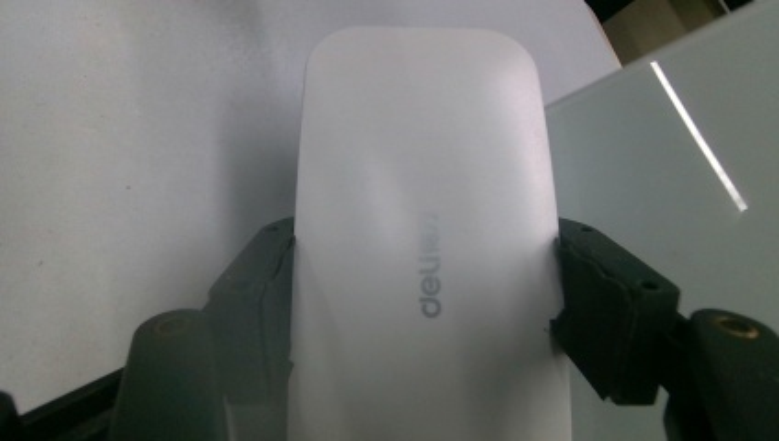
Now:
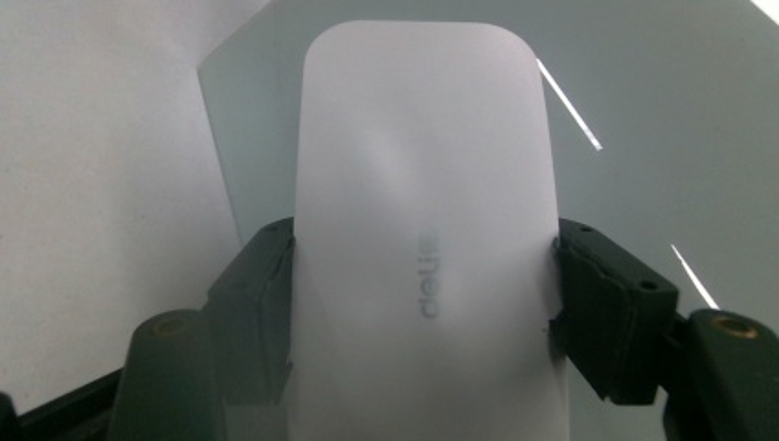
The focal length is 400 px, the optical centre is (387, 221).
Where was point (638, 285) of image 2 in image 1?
on the gripper
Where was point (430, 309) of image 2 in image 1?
moved
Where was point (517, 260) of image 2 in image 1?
moved
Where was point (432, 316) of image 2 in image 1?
moved
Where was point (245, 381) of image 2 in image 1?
on the gripper
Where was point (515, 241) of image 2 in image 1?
moved
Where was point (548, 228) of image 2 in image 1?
moved
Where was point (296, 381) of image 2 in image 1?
moved
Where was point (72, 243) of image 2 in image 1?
out of view
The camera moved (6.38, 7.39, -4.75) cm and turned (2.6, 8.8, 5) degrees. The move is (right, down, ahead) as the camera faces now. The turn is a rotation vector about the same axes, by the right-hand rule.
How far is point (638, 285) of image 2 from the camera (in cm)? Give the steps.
Match in image 1: it moves with the camera, so can't triangulate
Depth ≈ 6.3 cm
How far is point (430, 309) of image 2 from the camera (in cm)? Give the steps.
Match in image 1: it moved, so can't triangulate
Depth ≈ 7.3 cm
